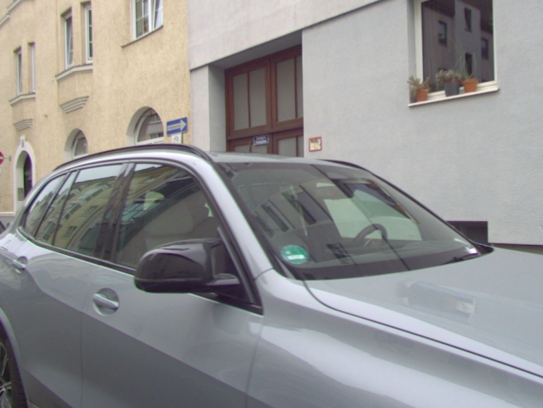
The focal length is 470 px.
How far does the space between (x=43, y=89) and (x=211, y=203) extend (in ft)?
48.7

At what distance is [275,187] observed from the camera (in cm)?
190

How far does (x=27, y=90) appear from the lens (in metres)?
16.2

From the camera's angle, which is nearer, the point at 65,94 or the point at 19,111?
the point at 65,94

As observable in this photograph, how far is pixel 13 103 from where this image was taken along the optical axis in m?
16.7

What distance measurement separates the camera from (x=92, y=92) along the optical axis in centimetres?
1275

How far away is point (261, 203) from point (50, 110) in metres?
14.1

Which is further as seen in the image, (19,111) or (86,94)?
(19,111)

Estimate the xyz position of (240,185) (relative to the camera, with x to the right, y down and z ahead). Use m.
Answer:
(-0.12, -0.07, 1.81)

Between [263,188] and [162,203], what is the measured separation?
97 cm

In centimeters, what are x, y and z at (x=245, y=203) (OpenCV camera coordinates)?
(-16, -1, 277)

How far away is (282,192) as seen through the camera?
1.89 m

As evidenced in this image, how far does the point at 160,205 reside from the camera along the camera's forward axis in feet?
8.50

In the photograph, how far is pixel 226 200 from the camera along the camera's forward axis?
8.75 feet

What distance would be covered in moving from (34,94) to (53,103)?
1771mm

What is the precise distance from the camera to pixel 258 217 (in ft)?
9.93

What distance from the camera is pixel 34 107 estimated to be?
1602 cm

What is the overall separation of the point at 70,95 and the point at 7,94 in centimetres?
640

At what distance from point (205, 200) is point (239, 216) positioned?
1.29ft

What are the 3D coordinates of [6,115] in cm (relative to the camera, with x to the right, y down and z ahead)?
(-981, -318, 1822)
